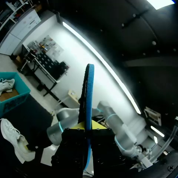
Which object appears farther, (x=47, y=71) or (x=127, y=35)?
(x=47, y=71)

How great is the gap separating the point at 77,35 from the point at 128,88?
117.62 inches

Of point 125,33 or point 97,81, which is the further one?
point 97,81

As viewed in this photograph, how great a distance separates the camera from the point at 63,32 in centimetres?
265.6

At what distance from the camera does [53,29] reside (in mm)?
2522

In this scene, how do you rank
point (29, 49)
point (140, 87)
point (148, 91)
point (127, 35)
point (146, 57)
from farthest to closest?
point (140, 87) > point (148, 91) > point (29, 49) > point (127, 35) > point (146, 57)

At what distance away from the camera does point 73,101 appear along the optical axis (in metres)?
3.289

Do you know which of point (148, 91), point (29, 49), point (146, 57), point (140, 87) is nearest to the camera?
point (146, 57)

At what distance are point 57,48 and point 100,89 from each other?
8.383 feet

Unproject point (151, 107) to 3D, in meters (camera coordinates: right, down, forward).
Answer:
(2.851, 0.820, 2.692)

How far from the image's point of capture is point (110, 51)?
2.861 m

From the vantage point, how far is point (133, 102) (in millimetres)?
3452

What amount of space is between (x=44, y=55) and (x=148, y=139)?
8823mm

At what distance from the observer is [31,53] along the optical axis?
1897mm

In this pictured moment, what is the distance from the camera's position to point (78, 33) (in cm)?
231.0

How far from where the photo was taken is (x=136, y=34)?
1.440 meters

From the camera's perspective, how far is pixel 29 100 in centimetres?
68.0

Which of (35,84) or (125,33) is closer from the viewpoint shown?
(125,33)

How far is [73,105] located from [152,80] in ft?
11.252

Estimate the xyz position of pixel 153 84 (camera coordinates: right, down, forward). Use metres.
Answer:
(2.523, -0.217, 2.310)

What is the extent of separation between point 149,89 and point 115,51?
2.278 metres

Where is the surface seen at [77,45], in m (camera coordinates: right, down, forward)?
(-0.485, -1.817, 2.883)

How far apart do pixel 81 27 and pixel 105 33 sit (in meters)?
0.995
